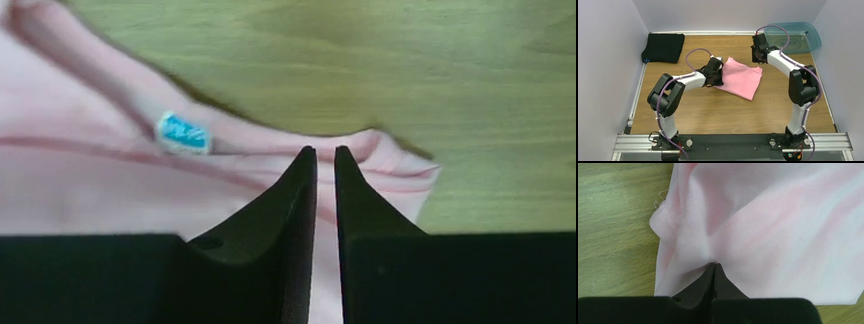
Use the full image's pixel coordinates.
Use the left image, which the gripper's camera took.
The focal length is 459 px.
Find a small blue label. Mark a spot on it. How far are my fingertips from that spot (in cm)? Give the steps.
Where the fingertips would meet: at (325, 157), depth ≈ 14.9 cm
Small blue label: at (183, 132), depth ≈ 21.1 cm
Ahead = object depth - fingertip depth = 21.1 - 14.9 = 6.2 cm
Right of the fingertips ≈ -6.8 cm
Down from the fingertips ≈ -0.3 cm
Total distance = √(ahead² + right² + down²) = √(6.2² + (-6.8)² + (-0.3)²) = 9.2 cm
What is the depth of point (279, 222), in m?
0.087
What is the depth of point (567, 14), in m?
0.211
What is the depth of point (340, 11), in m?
0.211
